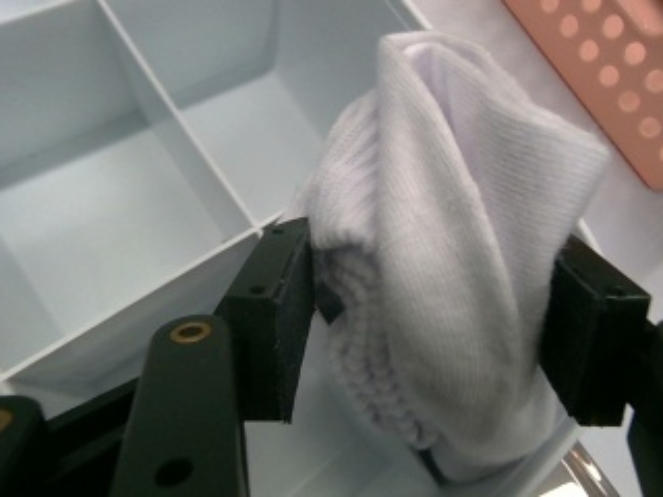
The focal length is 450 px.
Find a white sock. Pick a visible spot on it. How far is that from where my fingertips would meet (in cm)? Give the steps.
Where the fingertips would meet: pixel (409, 273), depth ≈ 11.2 cm
White sock: pixel (446, 191), depth ≈ 8.1 cm
Ahead = object depth − fingertip depth = 8.1 − 11.2 = -3.1 cm
Right of the fingertips ≈ 0.4 cm
Down from the fingertips ≈ -1.7 cm
Straight-line distance = √(ahead² + right² + down²) = √((-3.1)² + 0.4² + (-1.7)²) = 3.6 cm
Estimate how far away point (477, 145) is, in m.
0.083
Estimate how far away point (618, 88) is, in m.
0.203
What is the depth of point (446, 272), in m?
0.079
